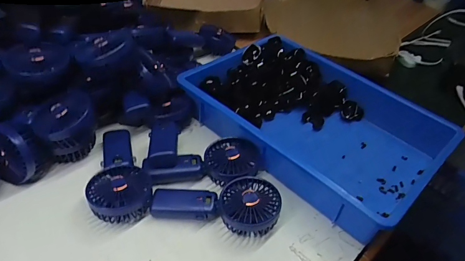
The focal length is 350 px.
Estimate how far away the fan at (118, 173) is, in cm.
53.7
